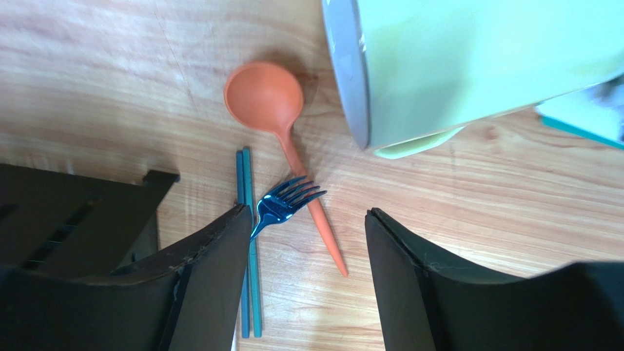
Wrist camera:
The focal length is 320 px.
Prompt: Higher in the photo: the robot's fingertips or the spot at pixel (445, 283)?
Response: The robot's fingertips.

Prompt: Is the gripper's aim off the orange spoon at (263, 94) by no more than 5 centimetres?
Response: yes

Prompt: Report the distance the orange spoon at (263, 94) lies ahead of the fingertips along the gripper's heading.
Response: 59 millimetres.

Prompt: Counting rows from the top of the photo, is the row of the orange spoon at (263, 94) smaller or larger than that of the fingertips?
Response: Smaller.

